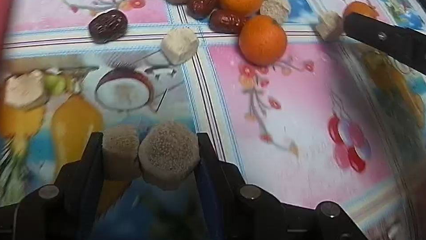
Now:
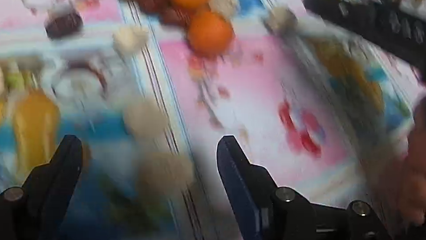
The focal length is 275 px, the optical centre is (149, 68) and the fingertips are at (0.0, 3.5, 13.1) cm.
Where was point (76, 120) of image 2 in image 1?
[120, 128]
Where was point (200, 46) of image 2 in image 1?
[251, 52]
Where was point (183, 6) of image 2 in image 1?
[233, 8]
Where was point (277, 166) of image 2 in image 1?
[324, 183]
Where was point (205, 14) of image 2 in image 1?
[255, 18]
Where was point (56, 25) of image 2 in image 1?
[99, 25]
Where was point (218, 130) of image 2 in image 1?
[268, 145]
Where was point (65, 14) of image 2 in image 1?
[108, 14]
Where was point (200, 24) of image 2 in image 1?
[251, 29]
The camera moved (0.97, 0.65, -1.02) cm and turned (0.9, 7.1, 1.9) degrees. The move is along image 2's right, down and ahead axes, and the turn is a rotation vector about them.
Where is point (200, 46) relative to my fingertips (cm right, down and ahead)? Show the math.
Match in image 1: (251, 52)
Lens distortion: too large to triangulate
Depth ≈ 18.3 cm
Right of the camera = (x − centre x) × depth ÷ focal length = (200 − 149) × 18.3 ÷ 275 = 3.4 cm
Down from the camera = (y − centre y) × depth ÷ focal length = (46 − 68) × 18.3 ÷ 275 = -1.5 cm
Offset = (right, down, depth) − fingertips = (3.4, -1.5, 18.3) − (0.0, 3.5, 13.1) = (3.4, -5.0, 5.2) cm
Between the fingers? no
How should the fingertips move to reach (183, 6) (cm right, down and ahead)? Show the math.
Match in image 1: (233, 8)
Lens distortion: too large to triangulate
Depth ≈ 20.6 cm
Right of the camera ≈ 2.6 cm
Down from the camera ≈ -4.8 cm
Offset = (right, down, depth) − fingertips = (2.6, -4.8, 20.6) − (0.0, 3.5, 13.1) = (2.6, -8.3, 7.5) cm
Between the fingers? no
